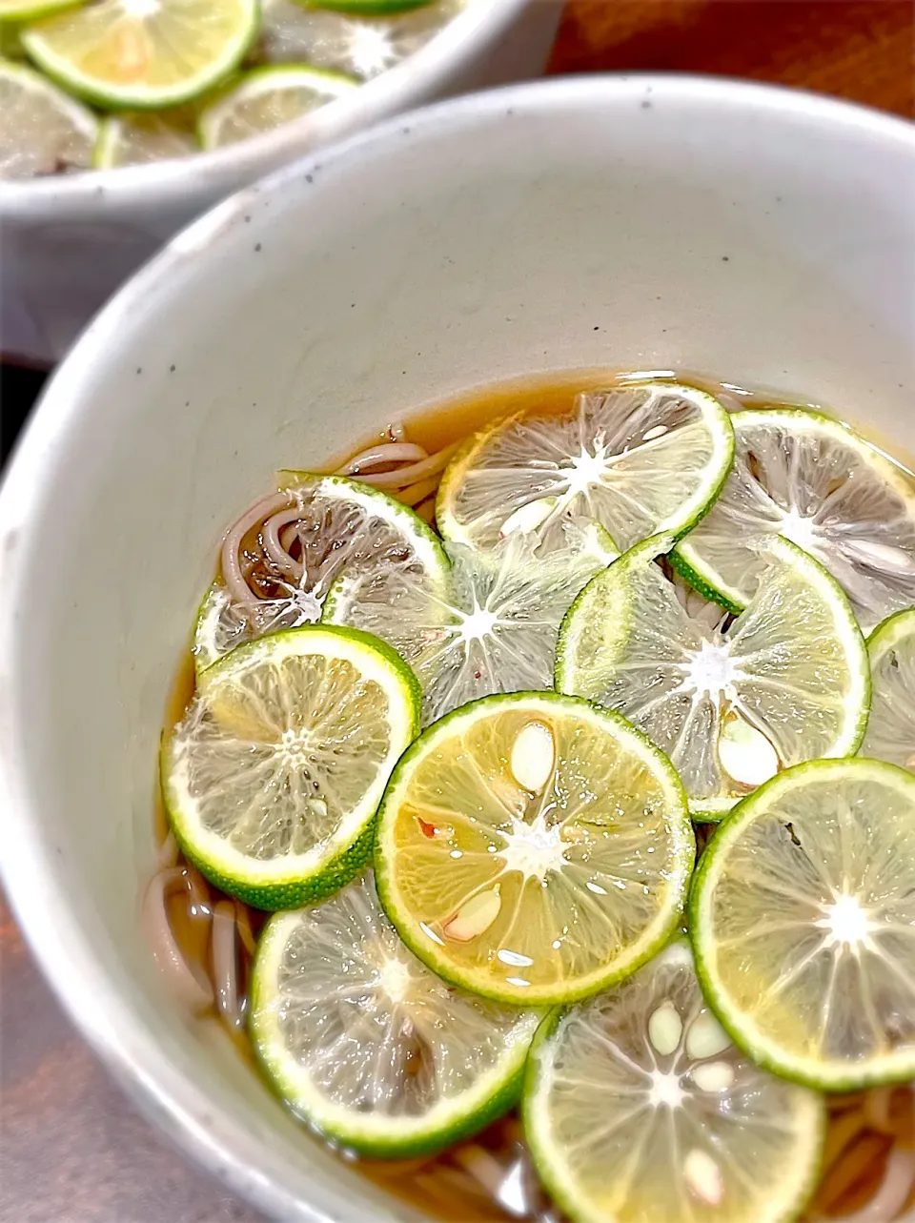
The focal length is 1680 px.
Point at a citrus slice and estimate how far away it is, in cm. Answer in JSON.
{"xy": [532, 849], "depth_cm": 21.0}
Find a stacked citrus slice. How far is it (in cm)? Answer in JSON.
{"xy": [723, 670], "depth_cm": 22.7}
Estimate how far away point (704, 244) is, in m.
0.236
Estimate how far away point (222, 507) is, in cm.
23.5
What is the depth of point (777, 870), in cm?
20.8
